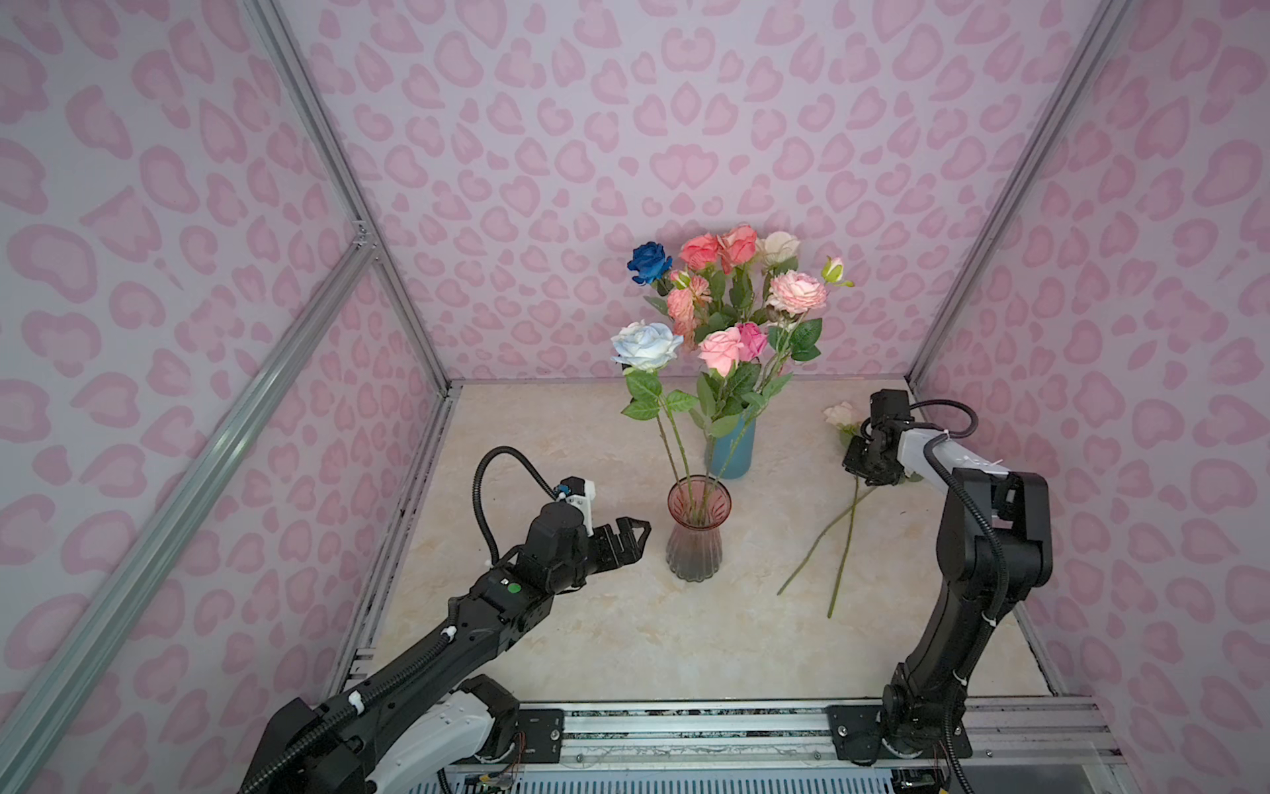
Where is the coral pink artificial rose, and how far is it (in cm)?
(698, 251), 81.4 cm
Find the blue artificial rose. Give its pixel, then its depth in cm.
(651, 263), 79.3 cm
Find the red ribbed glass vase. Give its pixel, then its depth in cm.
(698, 505), 82.3 cm
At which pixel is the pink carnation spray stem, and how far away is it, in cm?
(683, 302), 76.3 cm
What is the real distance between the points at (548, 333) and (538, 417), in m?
0.20
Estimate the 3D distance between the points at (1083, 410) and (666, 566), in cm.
73.9
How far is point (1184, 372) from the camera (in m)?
0.65
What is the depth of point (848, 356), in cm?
121.9
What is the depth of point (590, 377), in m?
1.26
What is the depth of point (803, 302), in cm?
62.5
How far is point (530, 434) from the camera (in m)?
1.13
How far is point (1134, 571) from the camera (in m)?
0.72
